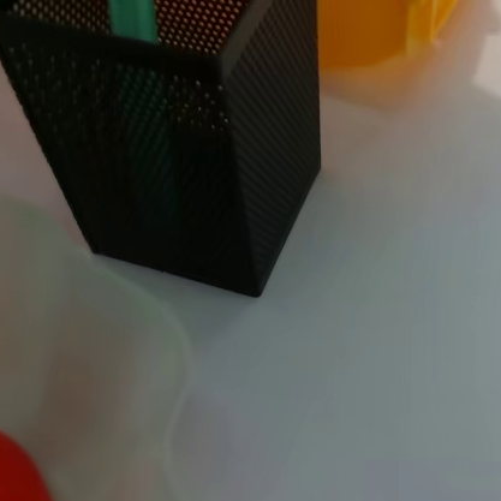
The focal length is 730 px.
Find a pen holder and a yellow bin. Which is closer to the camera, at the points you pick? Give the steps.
Pen holder: pixel (179, 141), depth: about 21.1 cm
Yellow bin: pixel (363, 33), depth: about 29.7 cm
Comparison: 21.1 < 29.7
Closer: pen holder
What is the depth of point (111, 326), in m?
0.22
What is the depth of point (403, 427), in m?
0.24
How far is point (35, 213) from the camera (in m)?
0.23
